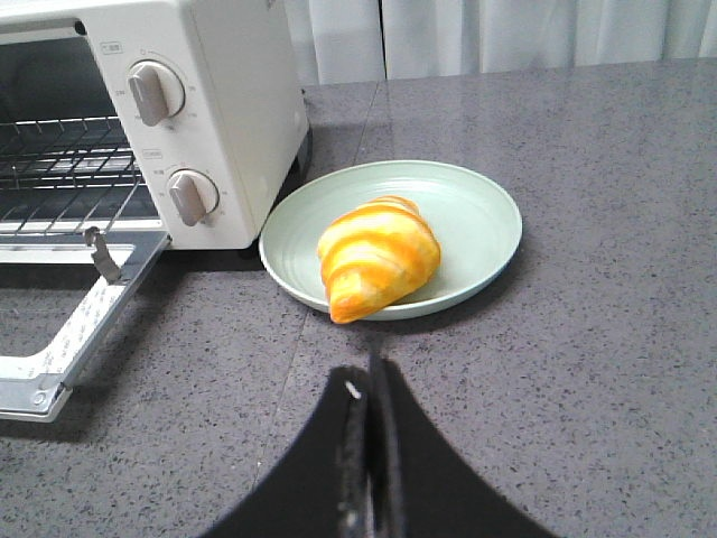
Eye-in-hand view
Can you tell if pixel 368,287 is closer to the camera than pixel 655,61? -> Yes.
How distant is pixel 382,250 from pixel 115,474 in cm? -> 19.5 cm.
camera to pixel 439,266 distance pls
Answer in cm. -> 40.3 cm.
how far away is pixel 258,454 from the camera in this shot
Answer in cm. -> 30.2 cm.
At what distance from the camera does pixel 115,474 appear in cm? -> 30.3 cm.
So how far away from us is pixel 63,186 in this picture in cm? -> 53.2 cm.
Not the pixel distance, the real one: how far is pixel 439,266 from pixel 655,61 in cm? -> 46.9 cm.
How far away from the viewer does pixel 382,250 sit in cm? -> 33.9 cm.
